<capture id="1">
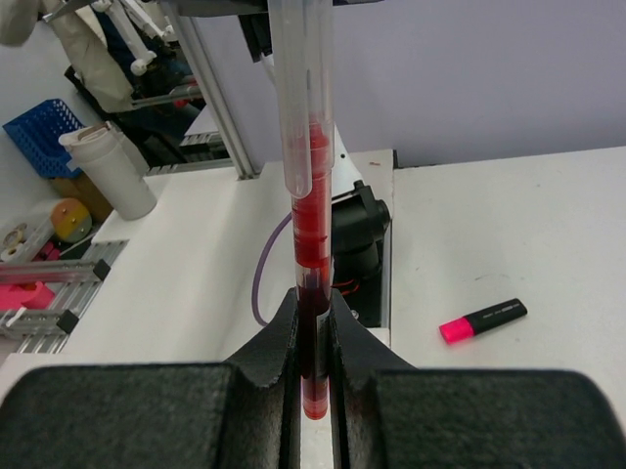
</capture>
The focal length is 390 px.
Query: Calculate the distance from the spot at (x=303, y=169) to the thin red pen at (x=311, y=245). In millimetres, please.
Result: Around 21 mm
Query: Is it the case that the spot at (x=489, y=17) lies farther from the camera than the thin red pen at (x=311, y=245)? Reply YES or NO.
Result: YES
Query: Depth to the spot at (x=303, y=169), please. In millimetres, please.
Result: Around 85 mm
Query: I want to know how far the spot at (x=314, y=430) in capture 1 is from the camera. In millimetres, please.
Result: Around 423 mm
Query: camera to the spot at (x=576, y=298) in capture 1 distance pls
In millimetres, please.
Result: Around 465 mm
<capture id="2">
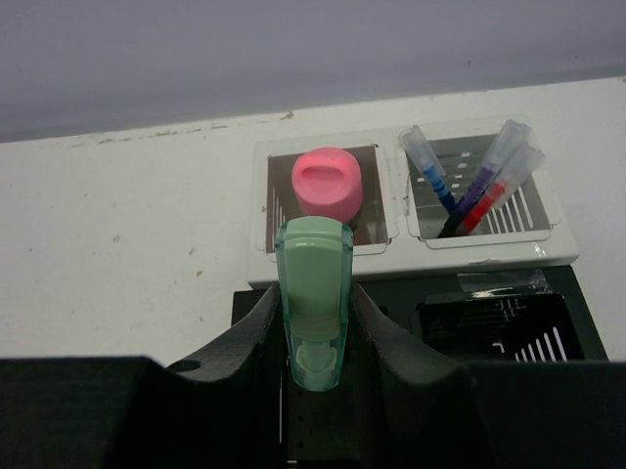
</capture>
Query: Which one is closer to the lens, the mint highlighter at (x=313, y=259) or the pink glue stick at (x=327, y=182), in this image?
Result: The mint highlighter
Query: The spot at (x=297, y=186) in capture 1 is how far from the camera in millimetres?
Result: Around 88 mm
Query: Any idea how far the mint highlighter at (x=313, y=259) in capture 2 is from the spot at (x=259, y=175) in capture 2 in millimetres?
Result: Around 153 mm
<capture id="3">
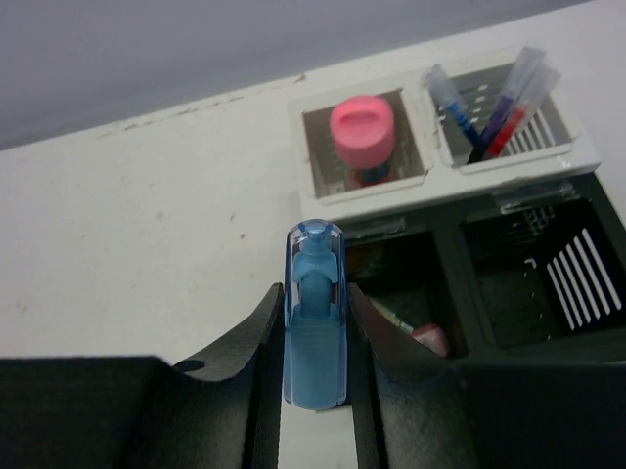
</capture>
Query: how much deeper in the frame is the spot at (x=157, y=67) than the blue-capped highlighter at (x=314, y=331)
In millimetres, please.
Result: Around 358 mm
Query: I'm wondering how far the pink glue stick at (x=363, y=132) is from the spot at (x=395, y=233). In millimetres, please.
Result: Around 68 mm
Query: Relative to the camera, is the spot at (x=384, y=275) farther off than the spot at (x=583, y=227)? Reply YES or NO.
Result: YES
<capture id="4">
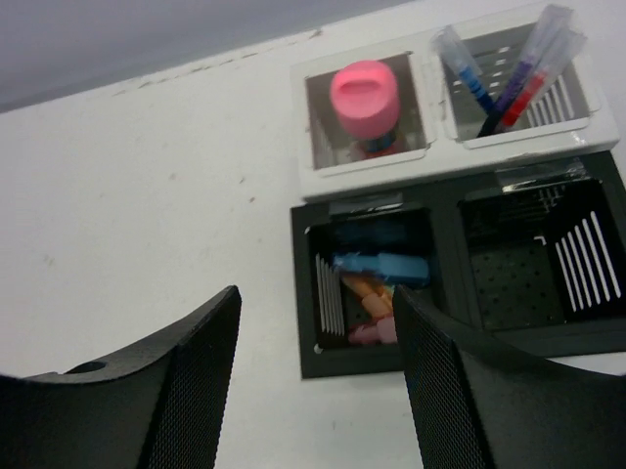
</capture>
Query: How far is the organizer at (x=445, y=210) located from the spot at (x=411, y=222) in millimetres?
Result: Around 28 mm
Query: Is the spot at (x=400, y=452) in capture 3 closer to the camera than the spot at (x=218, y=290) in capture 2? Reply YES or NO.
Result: YES
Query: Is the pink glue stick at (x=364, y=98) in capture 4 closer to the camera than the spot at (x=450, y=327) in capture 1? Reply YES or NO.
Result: YES
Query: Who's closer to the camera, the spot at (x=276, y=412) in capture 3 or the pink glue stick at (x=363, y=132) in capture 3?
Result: The spot at (x=276, y=412) in capture 3
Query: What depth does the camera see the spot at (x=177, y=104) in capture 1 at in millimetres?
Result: Around 1375 mm
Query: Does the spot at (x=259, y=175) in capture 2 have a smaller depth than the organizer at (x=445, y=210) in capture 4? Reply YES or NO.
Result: NO
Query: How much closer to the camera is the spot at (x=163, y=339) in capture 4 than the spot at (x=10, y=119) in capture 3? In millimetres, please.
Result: 438 mm
